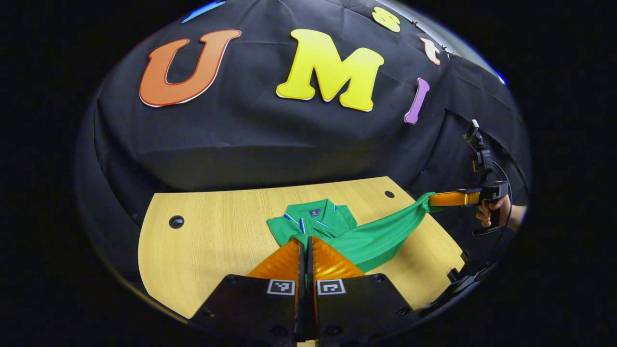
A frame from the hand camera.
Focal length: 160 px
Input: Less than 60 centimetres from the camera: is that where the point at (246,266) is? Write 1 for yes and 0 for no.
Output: 1
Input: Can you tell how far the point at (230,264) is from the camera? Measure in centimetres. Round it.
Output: Roughly 27 centimetres
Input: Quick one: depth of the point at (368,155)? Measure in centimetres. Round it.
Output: Roughly 61 centimetres
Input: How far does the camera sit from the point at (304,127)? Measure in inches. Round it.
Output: Roughly 18 inches
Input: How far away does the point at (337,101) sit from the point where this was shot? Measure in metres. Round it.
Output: Roughly 0.43 metres
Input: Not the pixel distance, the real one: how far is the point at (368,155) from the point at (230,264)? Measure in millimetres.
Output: Roughly 649 millimetres
